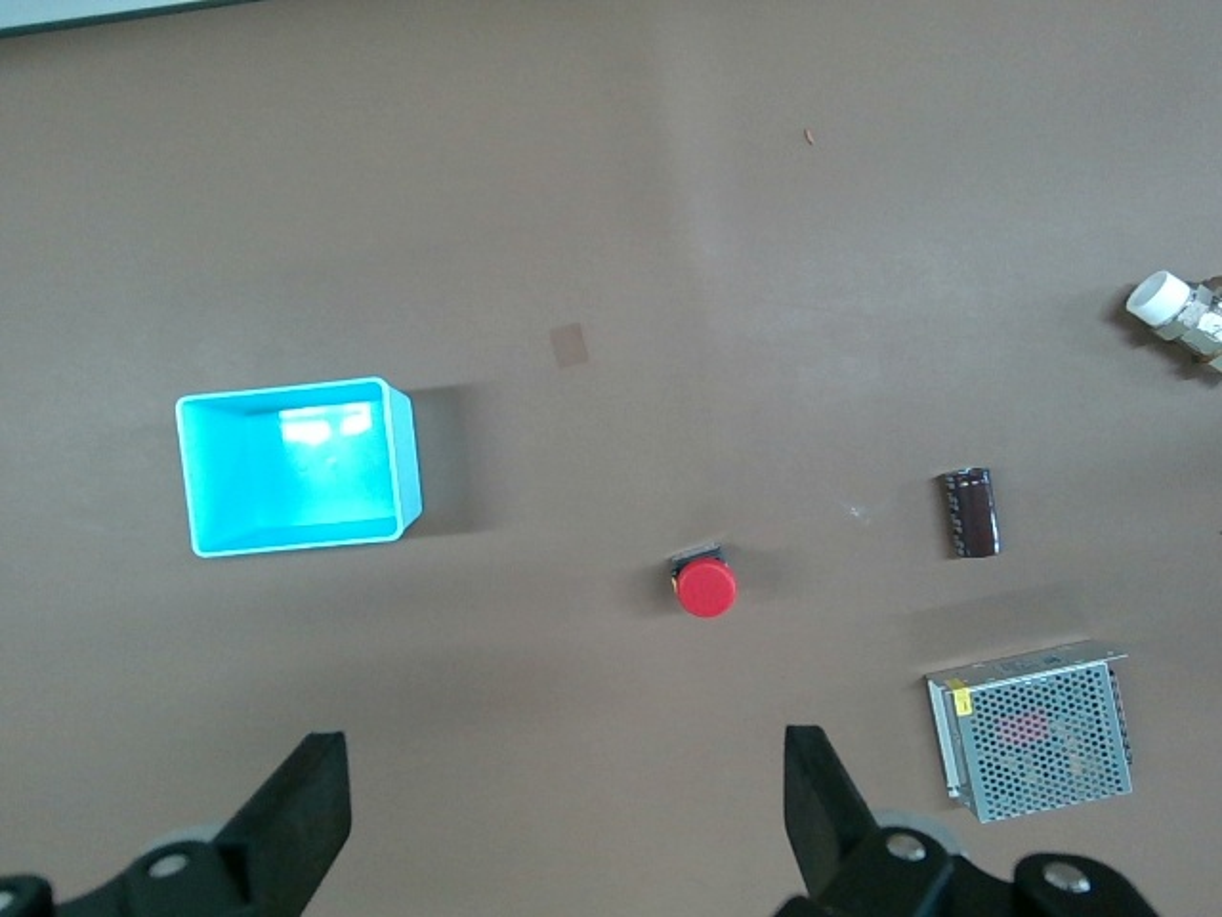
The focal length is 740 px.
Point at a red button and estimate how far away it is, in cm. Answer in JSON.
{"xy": [707, 587], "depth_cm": 48.0}
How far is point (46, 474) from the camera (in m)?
0.567
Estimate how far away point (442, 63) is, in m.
0.543
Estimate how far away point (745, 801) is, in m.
0.564
